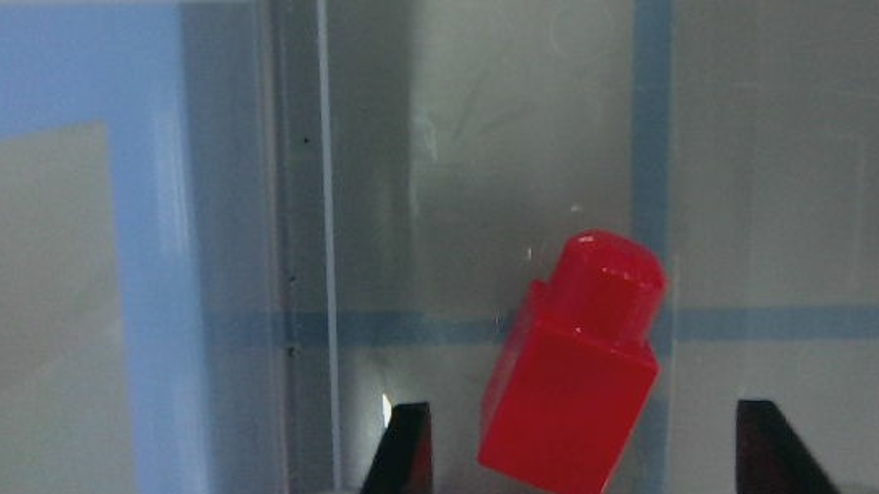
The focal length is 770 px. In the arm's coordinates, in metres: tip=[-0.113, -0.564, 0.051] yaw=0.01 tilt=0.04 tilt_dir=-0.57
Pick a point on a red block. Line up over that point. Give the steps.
Red block: at (575, 375)
Where the gripper would land: (575, 408)
Offset right in the image ≈ 0.000 m
Offset up in the image ≈ 0.008 m
Image right, in the arm's axes = (cos(yaw), sin(yaw)) = (cos(0.01), sin(0.01)) = (1.000, 0.010)
Image up, in the arm's axes = (-sin(yaw), cos(yaw)) = (-0.010, 1.000)
Move = offset right · image right + offset up · image up = 0.000 · (1.000, 0.010) + 0.008 · (-0.010, 1.000) = (0.000, 0.008) m
New position = tip + move = (-0.113, -0.564) + (0.000, 0.008) = (-0.113, -0.556) m
Distance to move = √(0.000² + 0.008²) = 0.008 m
Lined up already (within 0.02 m)? 0.008 < 0.02, so yes
